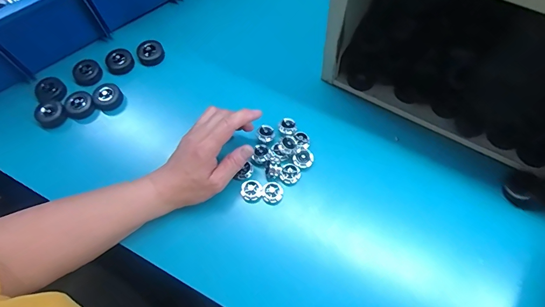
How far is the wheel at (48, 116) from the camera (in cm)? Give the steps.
Edge pixels: (33, 115), (66, 115)
Real span ≈ 4.5 cm
Span in pixels = 66 − 33 = 33 px
Focal length ≈ 350 px
Depth = focal length × real span / span in pixels = 350 × 4.5 / 33 = 47.7 cm
